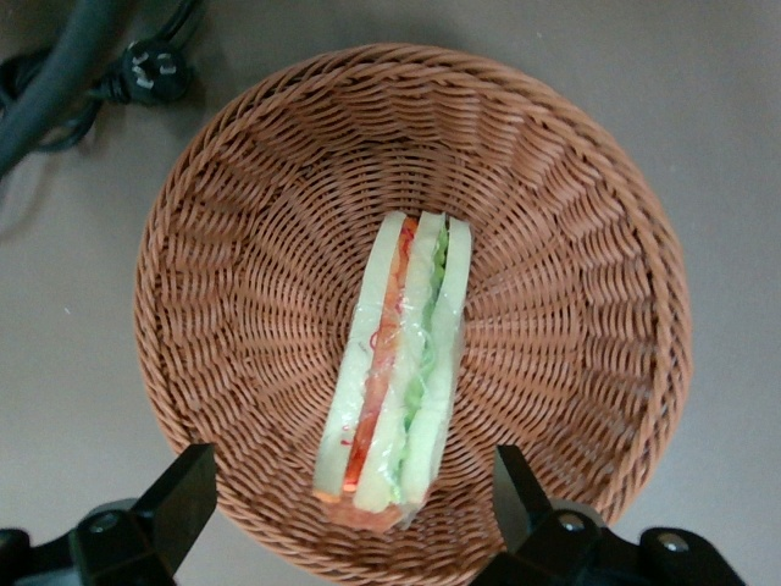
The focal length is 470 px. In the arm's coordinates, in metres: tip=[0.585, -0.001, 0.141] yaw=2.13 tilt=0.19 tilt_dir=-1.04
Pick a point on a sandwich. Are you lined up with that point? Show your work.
Sandwich: at (397, 366)
Going straight down, the gripper lands at: (376, 418)
Error right in the picture: about 0.005 m
Error up in the picture: about 0.017 m
Picture right, in the arm's axes = (cos(yaw), sin(yaw)) = (cos(2.13), sin(2.13)) = (-0.531, 0.848)
Picture up, in the arm's axes = (-sin(yaw), cos(yaw)) = (-0.848, -0.531)
Move = error right * picture right + error up * picture up = 0.005 * (-0.531, 0.848) + 0.017 * (-0.848, -0.531) = (-0.017, -0.005) m
New position = tip + move = (0.585, -0.001) + (-0.017, -0.005) = (0.568, -0.006) m
Distance to move = sqrt((-0.017)^2 + (-0.005)^2) = 0.018 m
Lined up (within 0.02 m)? 0.018 < 0.02, so yes
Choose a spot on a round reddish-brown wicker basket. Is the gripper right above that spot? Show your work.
Round reddish-brown wicker basket: at (244, 244)
Going straight down, the gripper lands at: (376, 418)
Error right in the picture: about -0.109 m
Error up in the picture: about 0.065 m
Picture right, in the arm's axes = (cos(yaw), sin(yaw)) = (cos(2.13), sin(2.13)) = (-0.531, 0.848)
Picture up, in the arm's axes = (-sin(yaw), cos(yaw)) = (-0.848, -0.531)
Move = error right * picture right + error up * picture up = -0.109 * (-0.531, 0.848) + 0.065 * (-0.848, -0.531) = (0.003, -0.127) m
New position = tip + move = (0.585, -0.001) + (0.003, -0.127) = (0.588, -0.128) m
Distance to move = sqrt(0.003^2 + (-0.127)^2) = 0.127 m
Lined up (within 0.02 m)? 0.127 >= 0.02, so no
